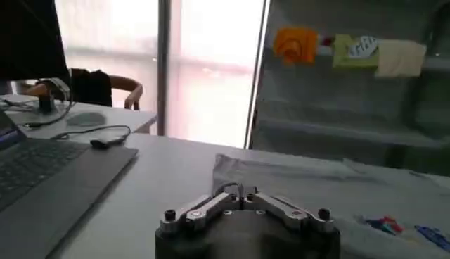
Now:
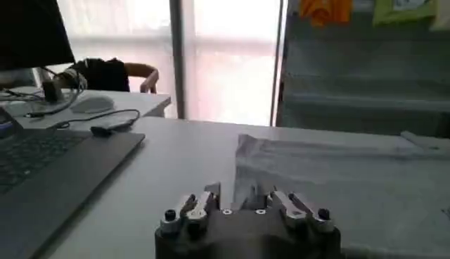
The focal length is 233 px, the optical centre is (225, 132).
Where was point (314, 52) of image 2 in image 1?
[286, 82]
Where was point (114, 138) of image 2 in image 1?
[111, 151]
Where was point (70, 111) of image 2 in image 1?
[65, 123]
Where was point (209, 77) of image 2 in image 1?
[190, 96]
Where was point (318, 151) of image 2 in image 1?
[279, 171]
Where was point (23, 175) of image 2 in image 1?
[38, 179]
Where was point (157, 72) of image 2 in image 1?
[141, 87]
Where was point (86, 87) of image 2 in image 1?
[69, 97]
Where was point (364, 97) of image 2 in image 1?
[325, 126]
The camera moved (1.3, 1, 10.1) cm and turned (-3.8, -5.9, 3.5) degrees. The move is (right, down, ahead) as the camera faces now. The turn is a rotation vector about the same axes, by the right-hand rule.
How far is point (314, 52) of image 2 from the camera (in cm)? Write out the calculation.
Match in image 1: (286, 82)
Lens distortion: small
With the camera's turn undone = (286, 82) rotated by (3.8, 5.9, -3.5) degrees = (310, 59)
Shift in y = 59 - 52 = 7 px, too small to triangulate
Depth by eye ~ 126.5 cm
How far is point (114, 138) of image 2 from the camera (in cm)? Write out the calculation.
Match in image 1: (111, 151)
Lens distortion: small
With the camera's turn undone = (111, 151) rotated by (3.8, 5.9, -3.5) degrees = (141, 141)
Shift in x = 141 - 114 = 27 px
Pixels from centre = 141 - 225 = -84 px
Depth = (focal length * move right - pixels from centre * move ahead) / shift = (233 * 1.3 - (-84) * 10.1) / 27 = (302.9 - (-848.4)) / 27 = 1151.3 / 27 = 42.6 cm
